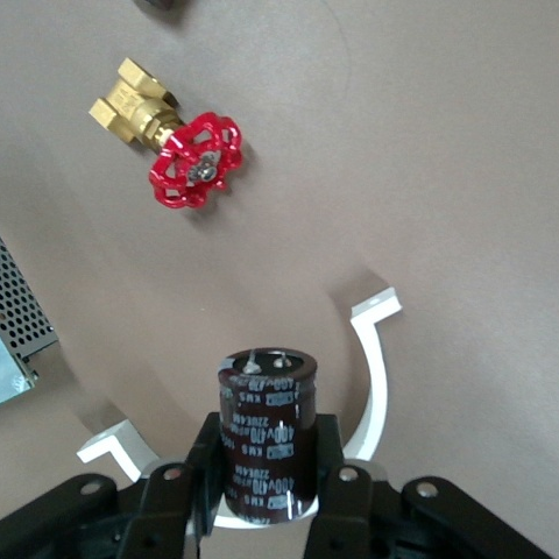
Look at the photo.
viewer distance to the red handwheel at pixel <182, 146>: 7.7 in
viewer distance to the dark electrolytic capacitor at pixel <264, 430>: 4.9 in
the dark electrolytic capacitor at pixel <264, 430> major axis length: 2.0 in
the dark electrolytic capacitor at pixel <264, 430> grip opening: 1.1 in
